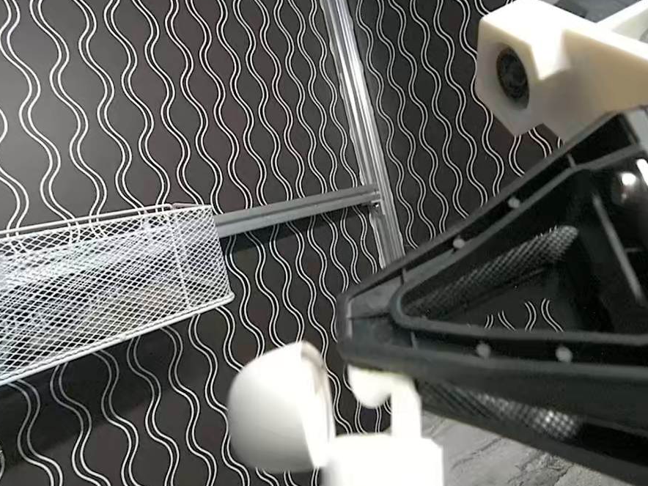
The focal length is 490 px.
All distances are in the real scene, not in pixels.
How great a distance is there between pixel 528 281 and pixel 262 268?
690mm

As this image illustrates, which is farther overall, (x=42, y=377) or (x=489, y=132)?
(x=489, y=132)

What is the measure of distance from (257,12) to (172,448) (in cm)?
65.0

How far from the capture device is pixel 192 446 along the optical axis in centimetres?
67.1

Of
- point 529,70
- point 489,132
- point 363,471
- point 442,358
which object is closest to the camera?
point 363,471

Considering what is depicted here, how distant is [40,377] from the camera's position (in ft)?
1.890

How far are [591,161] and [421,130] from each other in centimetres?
82.5

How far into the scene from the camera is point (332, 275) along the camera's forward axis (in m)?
0.895

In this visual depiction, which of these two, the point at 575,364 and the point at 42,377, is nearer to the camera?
the point at 575,364

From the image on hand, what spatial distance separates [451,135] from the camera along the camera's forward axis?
0.855 meters

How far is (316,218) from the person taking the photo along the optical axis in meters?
0.891

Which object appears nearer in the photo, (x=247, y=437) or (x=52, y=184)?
(x=247, y=437)

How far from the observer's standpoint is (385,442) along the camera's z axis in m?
0.078

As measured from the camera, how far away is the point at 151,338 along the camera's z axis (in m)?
0.661

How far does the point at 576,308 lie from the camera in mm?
117

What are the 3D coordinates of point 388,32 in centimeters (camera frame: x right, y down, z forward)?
(12.7, -36.5, 91.4)

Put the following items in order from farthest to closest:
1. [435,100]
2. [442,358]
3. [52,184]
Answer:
[435,100], [52,184], [442,358]

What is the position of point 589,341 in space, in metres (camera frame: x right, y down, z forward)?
(0.049, 0.017, 0.083)

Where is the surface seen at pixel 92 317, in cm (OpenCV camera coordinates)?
(-20.4, 6.4, 47.8)

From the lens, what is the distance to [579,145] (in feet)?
0.355

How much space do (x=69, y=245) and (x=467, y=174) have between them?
604mm

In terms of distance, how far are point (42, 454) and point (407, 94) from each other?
0.738 metres

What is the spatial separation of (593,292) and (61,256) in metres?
0.566
